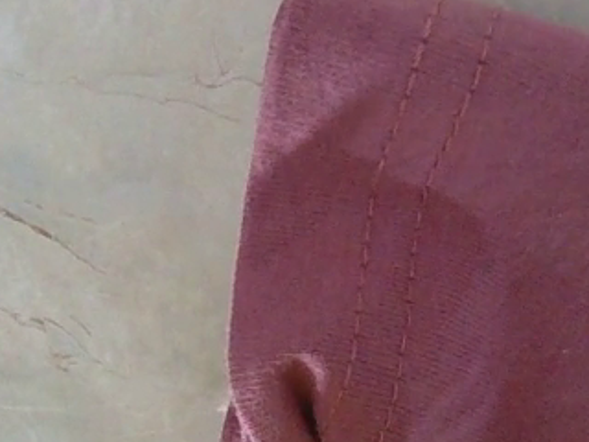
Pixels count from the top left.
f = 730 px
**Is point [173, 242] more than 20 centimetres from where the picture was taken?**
nope

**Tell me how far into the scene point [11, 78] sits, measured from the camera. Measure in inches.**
4.1

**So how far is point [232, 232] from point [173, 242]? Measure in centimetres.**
0.9

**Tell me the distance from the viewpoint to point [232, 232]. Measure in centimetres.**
10.2

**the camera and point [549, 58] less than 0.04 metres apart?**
nope

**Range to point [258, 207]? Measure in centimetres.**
9.0

